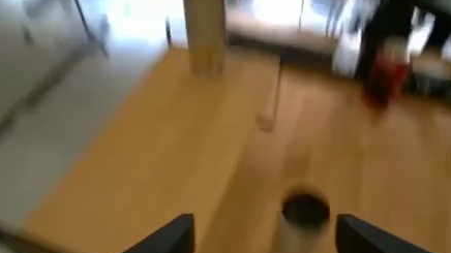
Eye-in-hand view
Horizontally, the white can at pixel [303, 220] is offset from the gripper to the right.
In this image, the depth of the white can at pixel [303, 220] is roughly 36.3 cm.
